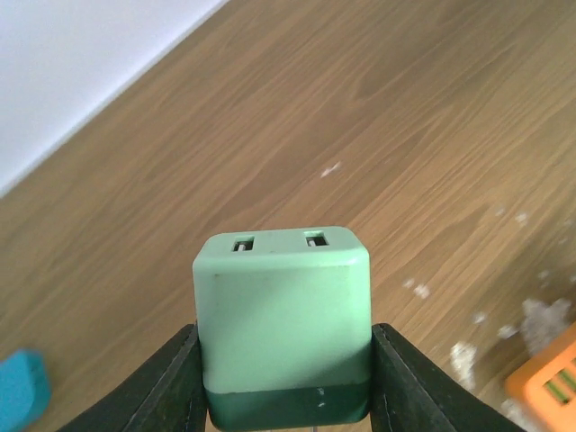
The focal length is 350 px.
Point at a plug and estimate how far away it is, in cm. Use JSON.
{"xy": [283, 294], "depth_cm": 7.8}
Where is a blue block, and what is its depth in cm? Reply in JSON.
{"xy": [24, 387], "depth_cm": 27.9}
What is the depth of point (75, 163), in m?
0.384
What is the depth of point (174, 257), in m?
0.310
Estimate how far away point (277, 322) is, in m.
0.078
